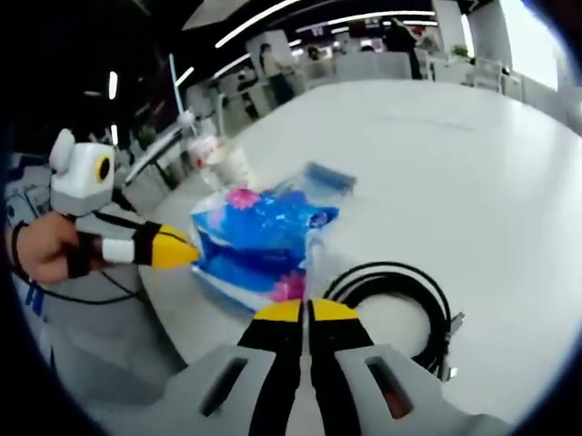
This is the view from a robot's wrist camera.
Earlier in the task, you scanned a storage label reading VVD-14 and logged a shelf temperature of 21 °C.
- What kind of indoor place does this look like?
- An open-plan office or workspace
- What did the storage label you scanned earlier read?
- VVD-14
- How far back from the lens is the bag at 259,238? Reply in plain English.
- It's about 15.0 cm away.
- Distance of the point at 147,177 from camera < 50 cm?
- no
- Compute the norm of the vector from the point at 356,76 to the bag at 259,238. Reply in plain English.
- Looks like 111.8 cm.
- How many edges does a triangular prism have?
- A triangular prism has nine edges.
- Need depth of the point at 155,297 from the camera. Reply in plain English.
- 22.4 cm from the camera.
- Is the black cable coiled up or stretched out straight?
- Coiled up
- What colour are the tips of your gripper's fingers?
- The tips of my gripper's fingers are yellow.
